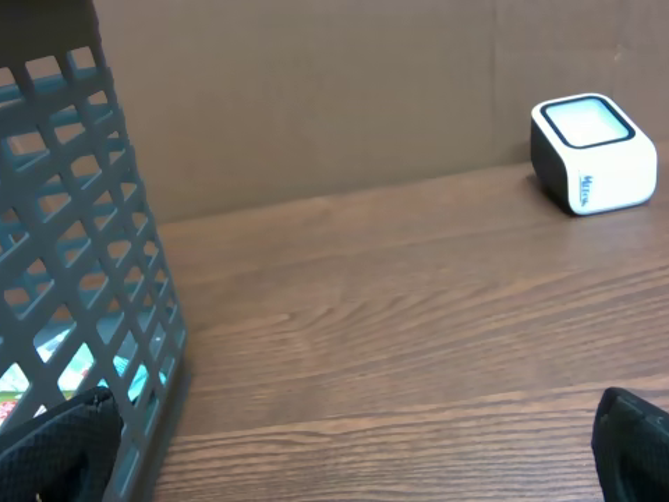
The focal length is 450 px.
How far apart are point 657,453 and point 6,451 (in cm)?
10.0

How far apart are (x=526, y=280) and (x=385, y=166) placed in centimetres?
29.0

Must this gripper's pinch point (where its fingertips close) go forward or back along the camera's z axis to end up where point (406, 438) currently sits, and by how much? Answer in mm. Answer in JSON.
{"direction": "forward", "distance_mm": 182}

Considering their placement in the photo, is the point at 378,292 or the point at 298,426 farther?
the point at 378,292

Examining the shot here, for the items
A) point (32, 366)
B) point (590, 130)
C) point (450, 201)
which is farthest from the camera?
point (450, 201)

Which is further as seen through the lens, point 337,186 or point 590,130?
point 337,186

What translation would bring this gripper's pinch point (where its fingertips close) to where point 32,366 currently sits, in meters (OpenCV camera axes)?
(-0.117, 0.010, 0.079)

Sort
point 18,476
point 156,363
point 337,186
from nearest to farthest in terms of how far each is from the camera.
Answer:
point 18,476 → point 156,363 → point 337,186

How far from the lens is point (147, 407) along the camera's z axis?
0.268 metres

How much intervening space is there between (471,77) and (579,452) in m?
0.453

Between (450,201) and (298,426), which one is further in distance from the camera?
(450,201)

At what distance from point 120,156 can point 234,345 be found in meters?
0.188

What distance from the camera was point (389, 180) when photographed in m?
0.629

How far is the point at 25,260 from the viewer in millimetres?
181

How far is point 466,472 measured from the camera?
0.251 m

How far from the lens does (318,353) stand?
0.360 m

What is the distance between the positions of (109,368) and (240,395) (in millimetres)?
128

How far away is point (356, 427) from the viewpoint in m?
0.292

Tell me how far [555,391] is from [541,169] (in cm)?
30.3

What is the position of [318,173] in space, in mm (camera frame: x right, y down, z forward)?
(-22, -107, 631)

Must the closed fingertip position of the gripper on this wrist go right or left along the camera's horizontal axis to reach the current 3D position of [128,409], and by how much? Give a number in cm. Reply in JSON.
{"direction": "left", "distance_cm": 11.0}

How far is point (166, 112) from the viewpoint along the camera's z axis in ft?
1.981

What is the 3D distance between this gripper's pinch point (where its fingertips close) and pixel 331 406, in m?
0.228

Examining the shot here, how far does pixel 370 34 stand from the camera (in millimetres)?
541

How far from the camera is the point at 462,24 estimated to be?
1.731 feet

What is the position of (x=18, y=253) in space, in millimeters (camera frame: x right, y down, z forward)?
(-122, 1, 178)

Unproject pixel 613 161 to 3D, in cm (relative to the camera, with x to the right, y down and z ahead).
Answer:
(27.2, -8.7, 42.8)
